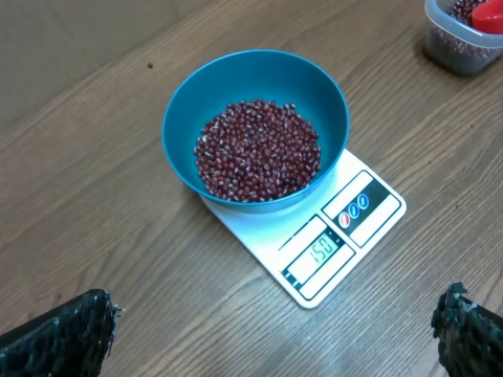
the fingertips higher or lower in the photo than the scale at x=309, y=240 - Lower.
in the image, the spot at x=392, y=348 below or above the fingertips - Below.
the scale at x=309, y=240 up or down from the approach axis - Down.
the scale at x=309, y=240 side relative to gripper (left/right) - Right.
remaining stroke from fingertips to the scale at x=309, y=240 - 21.0cm.
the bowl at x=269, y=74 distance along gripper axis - 30.1cm.
